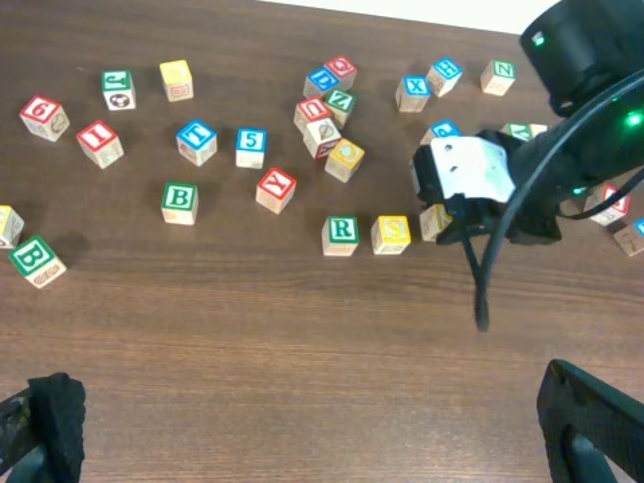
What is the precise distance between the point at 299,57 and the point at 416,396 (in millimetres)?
433

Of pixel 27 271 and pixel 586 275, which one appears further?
pixel 586 275

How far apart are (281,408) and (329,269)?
143 millimetres

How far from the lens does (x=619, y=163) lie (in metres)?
0.301

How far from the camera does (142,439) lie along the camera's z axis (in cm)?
35.1

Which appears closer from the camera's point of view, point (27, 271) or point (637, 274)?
point (27, 271)

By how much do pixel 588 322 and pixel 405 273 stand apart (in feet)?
0.668

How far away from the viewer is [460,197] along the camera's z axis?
0.344 metres

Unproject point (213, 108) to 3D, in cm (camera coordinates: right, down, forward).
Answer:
(-12.8, -15.8, 50.8)

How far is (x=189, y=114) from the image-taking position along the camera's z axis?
1.633 feet

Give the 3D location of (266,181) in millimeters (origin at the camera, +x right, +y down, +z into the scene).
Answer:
(-57, -61, 442)

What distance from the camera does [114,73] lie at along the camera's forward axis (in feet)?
1.523

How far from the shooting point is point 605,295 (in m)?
0.494

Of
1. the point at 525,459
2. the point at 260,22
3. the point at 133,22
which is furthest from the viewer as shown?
the point at 260,22

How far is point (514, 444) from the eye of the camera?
0.407 metres

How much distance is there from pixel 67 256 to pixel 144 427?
0.176 meters

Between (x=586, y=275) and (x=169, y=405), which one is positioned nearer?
(x=169, y=405)

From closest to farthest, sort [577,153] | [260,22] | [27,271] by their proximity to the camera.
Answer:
[577,153] < [27,271] < [260,22]

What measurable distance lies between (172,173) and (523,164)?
33.8 centimetres

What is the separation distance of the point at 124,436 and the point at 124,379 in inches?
1.84

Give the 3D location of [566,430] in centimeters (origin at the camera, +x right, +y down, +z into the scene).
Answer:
(4.7, 3.6, 8.5)

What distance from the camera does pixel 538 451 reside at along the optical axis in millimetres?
408

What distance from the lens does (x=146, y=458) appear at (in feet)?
1.135
